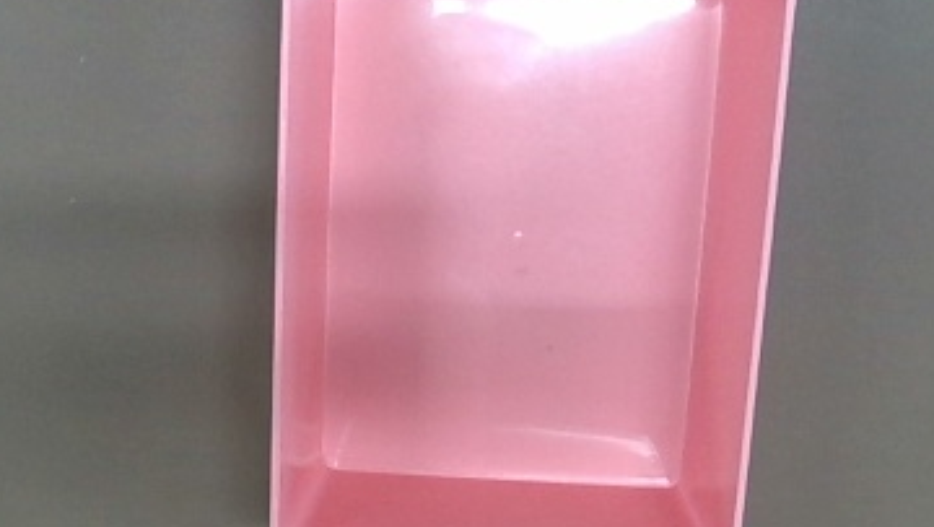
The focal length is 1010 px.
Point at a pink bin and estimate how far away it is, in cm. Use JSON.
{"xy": [527, 164], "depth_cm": 58.0}
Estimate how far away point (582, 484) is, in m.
0.610
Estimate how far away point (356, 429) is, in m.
0.609
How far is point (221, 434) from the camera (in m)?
0.609
